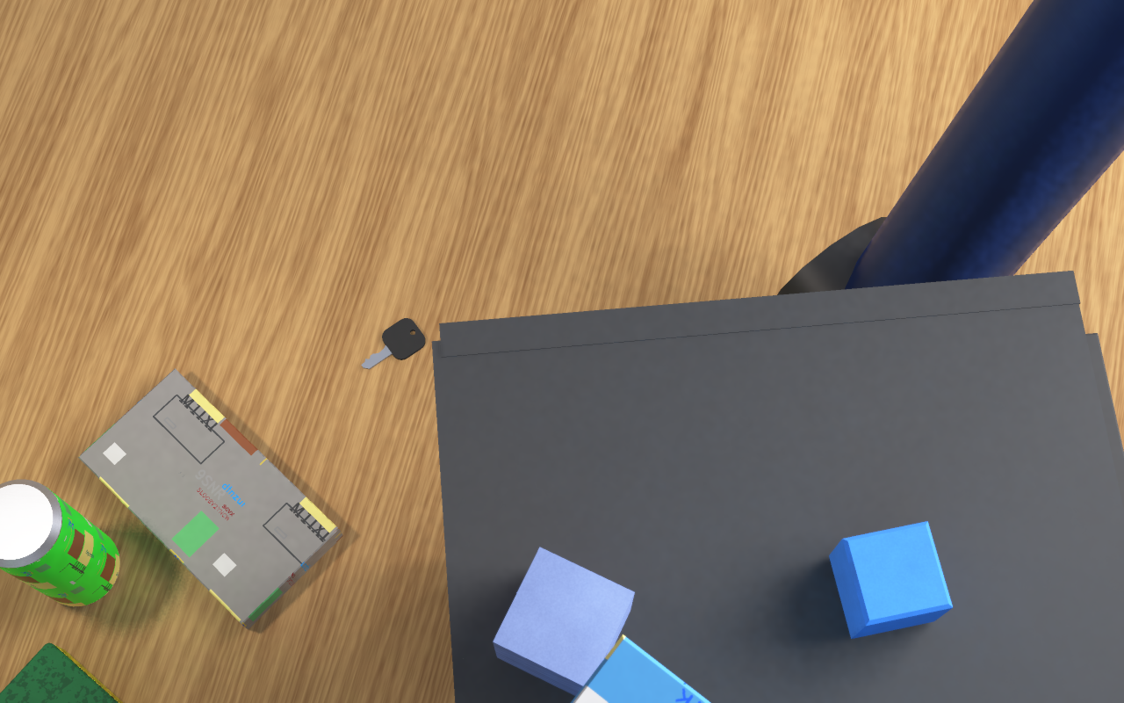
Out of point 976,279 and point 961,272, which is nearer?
point 976,279

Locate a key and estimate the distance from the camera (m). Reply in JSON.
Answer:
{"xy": [398, 343], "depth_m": 1.068}

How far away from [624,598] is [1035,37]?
31.8 cm

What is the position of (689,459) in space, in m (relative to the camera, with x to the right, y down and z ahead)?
(0.050, 0.042, 0.598)

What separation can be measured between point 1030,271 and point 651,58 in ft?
1.043

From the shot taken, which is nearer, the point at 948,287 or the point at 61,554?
the point at 948,287

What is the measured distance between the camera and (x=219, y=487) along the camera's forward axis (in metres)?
1.014

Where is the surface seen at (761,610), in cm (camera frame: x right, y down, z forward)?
(7.6, 9.8, 57.8)

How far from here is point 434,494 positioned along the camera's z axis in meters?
1.035

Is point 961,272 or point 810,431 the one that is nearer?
point 810,431

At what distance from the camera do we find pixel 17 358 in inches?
42.02

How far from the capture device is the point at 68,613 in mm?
1008

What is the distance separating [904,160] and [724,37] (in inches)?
6.45

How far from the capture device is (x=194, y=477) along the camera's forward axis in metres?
1.017

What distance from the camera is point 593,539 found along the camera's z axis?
0.587 m

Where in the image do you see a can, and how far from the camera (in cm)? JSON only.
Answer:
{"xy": [54, 546], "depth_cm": 89.3}

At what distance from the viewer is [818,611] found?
1.897ft

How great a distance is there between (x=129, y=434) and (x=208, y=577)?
114 mm

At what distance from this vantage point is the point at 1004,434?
60.2cm
